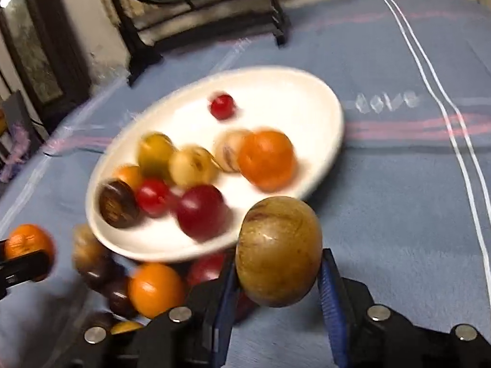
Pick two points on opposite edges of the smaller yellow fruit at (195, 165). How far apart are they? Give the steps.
True size: about 4.0 cm
Opposite edges: (168, 171), (214, 161)
Size in pixels = sqrt((214 - 168)^2 + (171 - 161)^2) = 47 px
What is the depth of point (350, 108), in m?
0.288
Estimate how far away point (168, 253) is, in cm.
17.7
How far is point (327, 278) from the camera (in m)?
0.101
